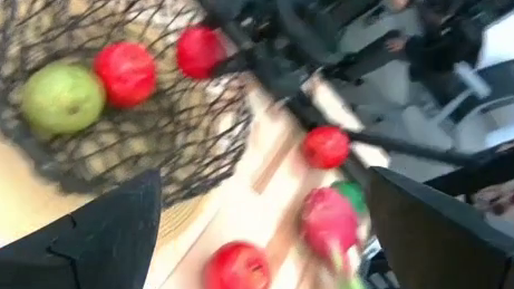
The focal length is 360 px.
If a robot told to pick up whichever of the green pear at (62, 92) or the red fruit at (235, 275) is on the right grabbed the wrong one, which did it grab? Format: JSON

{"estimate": "the green pear"}

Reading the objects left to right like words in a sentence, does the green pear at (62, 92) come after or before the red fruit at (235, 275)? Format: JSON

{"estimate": "before"}

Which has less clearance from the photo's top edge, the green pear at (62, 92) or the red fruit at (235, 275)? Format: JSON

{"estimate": "the green pear"}

